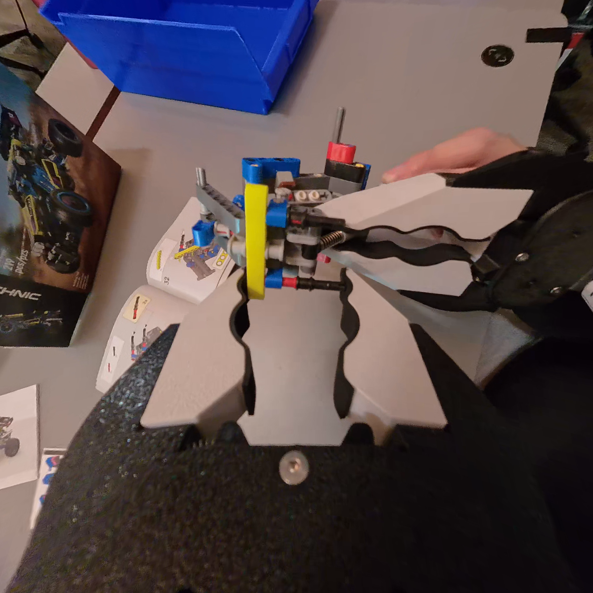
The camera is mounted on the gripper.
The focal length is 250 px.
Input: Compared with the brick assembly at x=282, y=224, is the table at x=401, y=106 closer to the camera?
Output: No.
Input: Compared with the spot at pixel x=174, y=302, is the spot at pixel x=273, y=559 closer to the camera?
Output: Yes.
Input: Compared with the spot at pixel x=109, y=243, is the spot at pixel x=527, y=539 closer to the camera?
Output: Yes.
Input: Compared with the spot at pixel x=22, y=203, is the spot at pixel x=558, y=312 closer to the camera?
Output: Yes.
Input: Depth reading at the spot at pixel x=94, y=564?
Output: Estimated at 3.8 cm.
